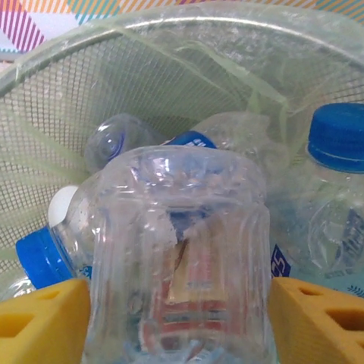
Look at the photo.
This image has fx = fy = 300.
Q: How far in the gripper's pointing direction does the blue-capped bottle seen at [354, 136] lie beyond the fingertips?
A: 1.9 in
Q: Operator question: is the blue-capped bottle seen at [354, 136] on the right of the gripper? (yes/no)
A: yes
